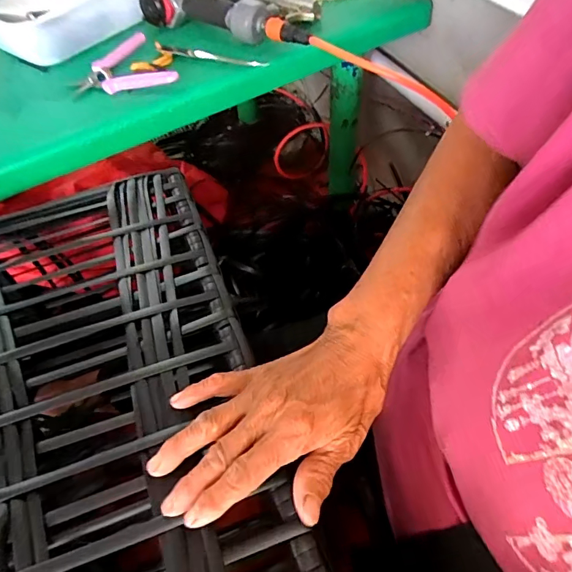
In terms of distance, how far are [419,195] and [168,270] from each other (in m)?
0.224

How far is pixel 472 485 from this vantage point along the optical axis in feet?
0.770

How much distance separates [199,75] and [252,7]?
0.381ft

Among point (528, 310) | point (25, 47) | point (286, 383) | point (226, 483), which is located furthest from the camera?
point (25, 47)

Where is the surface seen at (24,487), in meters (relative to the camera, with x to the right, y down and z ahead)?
(-0.168, 0.130, 0.285)

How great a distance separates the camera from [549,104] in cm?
22.4

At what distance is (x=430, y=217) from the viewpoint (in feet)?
1.040

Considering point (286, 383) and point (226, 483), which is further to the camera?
point (286, 383)

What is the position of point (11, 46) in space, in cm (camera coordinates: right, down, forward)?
(-37.9, -33.1, 61.0)

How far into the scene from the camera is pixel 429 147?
0.754 m

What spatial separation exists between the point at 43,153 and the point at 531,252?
1.752ft

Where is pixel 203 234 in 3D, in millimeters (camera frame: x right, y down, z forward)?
(-79, -49, 426)

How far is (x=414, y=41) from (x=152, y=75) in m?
0.475

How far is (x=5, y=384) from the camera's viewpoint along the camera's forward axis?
0.337 metres

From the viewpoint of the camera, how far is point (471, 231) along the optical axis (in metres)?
0.318

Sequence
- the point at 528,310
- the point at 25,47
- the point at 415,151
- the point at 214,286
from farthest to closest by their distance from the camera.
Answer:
the point at 415,151
the point at 25,47
the point at 214,286
the point at 528,310

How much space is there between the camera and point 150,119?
559mm

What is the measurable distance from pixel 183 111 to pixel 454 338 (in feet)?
1.498

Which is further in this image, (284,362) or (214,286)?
(214,286)

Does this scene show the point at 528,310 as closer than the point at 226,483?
Yes

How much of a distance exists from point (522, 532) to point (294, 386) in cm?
13.5

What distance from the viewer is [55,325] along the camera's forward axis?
0.369 metres

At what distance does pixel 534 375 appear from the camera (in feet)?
0.614
